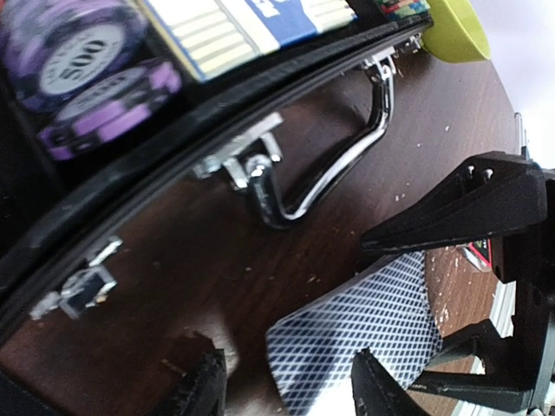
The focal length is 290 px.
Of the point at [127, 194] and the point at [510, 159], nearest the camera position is the point at [127, 194].
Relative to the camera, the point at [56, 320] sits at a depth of 68 millimeters.
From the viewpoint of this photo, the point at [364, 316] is 101 millimeters away.
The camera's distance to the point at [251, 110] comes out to 76 millimeters.
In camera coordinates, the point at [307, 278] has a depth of 121 millimeters.
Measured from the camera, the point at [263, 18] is 89 millimeters away.
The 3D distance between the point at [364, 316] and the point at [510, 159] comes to 84 millimeters.
